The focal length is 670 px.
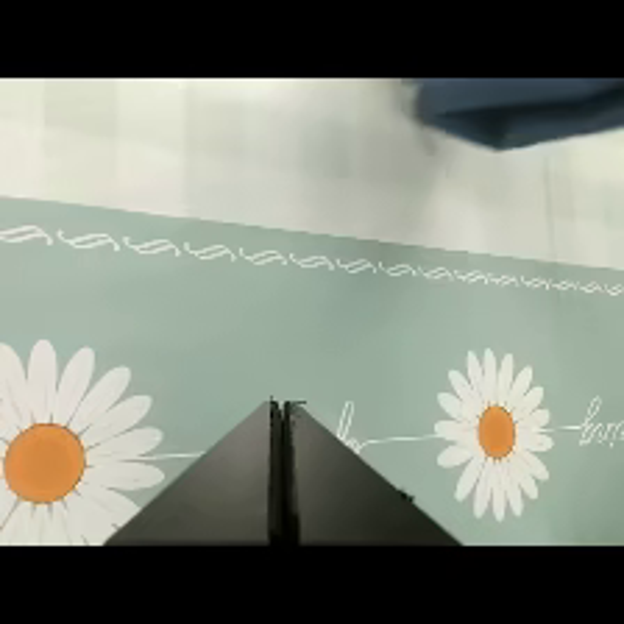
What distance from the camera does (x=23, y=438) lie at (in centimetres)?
32.2

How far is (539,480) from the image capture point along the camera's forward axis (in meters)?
0.503

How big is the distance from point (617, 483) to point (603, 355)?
0.106 metres

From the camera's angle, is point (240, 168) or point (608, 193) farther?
point (608, 193)

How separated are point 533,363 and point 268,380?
0.769 feet

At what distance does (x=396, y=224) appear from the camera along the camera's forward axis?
0.466 meters

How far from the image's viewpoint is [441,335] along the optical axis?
473 millimetres

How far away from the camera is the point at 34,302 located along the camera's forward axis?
33.4 centimetres

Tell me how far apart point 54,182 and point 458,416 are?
0.996ft

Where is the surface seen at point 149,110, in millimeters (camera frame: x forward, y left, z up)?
(381, 81, 121)

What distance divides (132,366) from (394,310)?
0.186 m

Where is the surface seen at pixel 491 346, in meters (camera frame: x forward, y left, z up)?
(0.497, -0.149, -0.018)

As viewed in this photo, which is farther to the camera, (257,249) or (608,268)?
(608,268)

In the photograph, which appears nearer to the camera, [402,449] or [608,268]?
[402,449]

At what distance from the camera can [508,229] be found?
0.524m

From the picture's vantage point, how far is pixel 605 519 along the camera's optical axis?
53.6cm

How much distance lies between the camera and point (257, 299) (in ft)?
1.315

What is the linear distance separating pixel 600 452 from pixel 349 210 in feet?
0.973

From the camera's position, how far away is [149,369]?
0.359m

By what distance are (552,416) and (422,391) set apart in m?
0.135

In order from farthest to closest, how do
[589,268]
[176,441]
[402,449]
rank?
[589,268]
[402,449]
[176,441]

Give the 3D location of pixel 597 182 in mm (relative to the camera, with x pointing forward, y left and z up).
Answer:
(591, -271, 124)

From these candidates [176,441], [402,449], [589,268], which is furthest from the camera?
[589,268]
